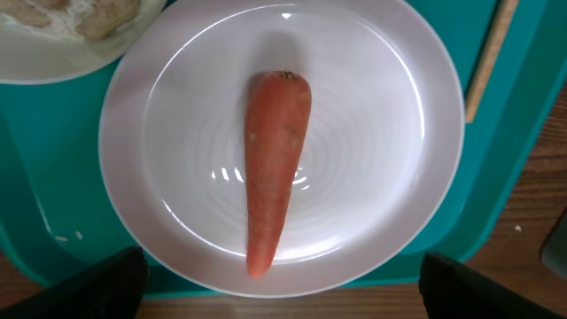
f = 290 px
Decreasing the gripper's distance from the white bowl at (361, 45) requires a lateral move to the right.
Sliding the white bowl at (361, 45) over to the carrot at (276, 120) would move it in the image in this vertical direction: down.
